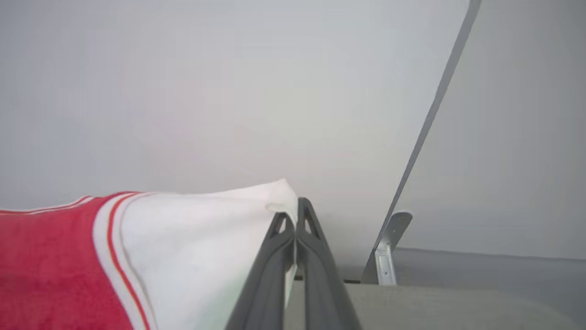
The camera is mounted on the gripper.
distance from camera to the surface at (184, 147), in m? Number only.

0.341

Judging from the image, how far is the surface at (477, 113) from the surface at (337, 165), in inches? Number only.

7.2

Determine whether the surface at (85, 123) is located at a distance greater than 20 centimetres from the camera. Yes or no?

yes

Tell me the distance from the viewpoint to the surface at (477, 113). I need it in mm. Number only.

272

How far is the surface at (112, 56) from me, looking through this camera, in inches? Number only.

10.3

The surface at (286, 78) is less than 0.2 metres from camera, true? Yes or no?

no

